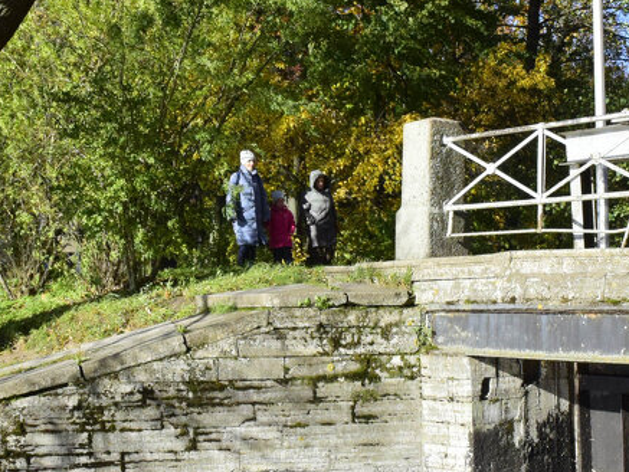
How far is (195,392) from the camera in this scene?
931 centimetres

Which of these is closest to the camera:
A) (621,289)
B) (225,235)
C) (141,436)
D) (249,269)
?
(621,289)

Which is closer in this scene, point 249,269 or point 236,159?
point 249,269

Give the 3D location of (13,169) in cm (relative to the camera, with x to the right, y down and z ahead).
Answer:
(-370, -82, 1411)

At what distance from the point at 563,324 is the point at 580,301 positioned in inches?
9.0

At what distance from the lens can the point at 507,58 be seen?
66.9 feet

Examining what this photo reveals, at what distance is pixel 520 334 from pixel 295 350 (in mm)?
1997

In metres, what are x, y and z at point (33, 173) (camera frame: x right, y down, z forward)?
(-3.43, -0.76, 14.03)

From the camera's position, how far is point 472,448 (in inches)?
357

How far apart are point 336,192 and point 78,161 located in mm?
6234

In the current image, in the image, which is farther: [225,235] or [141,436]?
[225,235]

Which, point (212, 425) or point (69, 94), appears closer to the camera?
point (212, 425)

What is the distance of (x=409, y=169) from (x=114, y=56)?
4.71 meters

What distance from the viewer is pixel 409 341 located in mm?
9564

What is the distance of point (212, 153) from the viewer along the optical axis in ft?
43.2

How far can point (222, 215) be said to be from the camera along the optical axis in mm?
13694

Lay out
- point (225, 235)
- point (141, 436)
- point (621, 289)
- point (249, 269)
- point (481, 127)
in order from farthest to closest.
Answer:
point (481, 127) > point (225, 235) > point (249, 269) > point (141, 436) > point (621, 289)

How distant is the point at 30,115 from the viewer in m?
13.8

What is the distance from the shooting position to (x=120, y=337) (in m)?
9.98

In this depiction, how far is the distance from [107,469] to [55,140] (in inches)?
220

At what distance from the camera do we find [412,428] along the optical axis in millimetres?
9486

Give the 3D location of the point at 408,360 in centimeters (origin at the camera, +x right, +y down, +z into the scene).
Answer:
(81, 107, 955)

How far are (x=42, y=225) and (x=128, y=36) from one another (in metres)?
2.75
